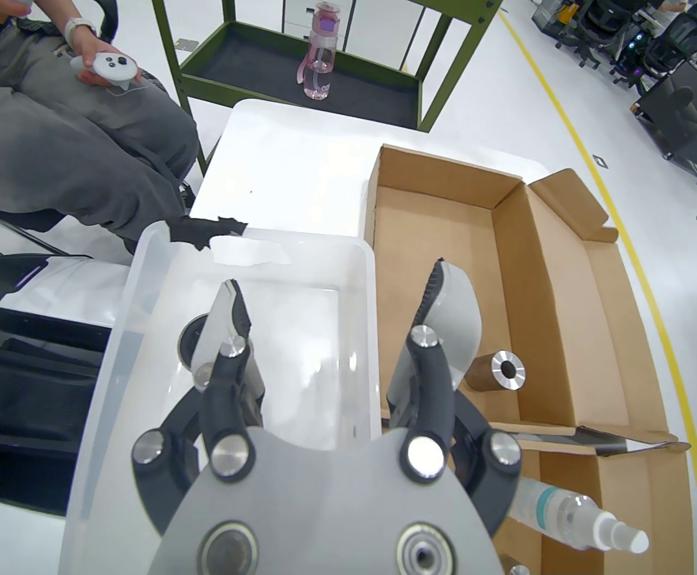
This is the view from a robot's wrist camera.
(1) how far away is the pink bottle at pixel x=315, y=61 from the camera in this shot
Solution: 68.2 centimetres
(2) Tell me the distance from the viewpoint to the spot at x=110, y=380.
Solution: 17.3 centimetres
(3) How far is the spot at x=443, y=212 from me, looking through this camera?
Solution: 39.6 centimetres
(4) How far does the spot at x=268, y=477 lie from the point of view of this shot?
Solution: 5.4 centimetres
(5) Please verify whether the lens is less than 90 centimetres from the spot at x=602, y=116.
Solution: no
